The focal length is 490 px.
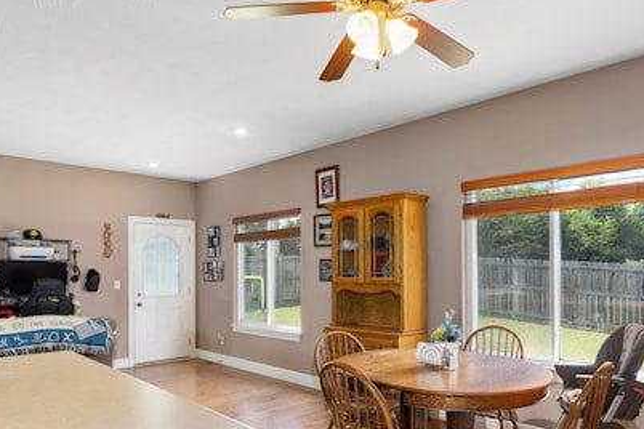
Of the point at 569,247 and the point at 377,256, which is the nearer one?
the point at 569,247

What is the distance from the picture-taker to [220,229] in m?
6.78

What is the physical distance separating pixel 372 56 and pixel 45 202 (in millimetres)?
5274

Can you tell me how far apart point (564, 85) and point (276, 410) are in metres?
3.52

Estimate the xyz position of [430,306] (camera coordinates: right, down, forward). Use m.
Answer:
(0.94, 0.80, 4.07)

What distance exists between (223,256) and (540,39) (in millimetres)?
4924

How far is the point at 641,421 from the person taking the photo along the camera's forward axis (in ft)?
9.04

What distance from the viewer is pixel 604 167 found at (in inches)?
121

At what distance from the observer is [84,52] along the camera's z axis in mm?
3179

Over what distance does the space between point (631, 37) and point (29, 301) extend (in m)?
5.81

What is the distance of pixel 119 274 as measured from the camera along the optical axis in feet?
21.3

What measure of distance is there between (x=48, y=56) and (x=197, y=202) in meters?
4.09

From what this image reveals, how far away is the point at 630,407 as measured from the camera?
2353 millimetres

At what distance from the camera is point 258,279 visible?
6.23 m

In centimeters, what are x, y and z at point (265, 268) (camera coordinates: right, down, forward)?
(-69, 69, 613)

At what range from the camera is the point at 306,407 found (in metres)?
4.34

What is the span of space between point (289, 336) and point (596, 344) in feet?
10.9

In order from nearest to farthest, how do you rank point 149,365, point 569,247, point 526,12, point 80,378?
point 80,378
point 526,12
point 569,247
point 149,365

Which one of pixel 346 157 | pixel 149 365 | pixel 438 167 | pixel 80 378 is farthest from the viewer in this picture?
pixel 149 365

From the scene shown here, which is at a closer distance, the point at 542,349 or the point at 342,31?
the point at 342,31

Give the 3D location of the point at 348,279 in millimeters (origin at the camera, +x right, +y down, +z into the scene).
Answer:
(253, 601, 4368)

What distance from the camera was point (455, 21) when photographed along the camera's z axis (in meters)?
2.68

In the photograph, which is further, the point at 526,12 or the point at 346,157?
the point at 346,157
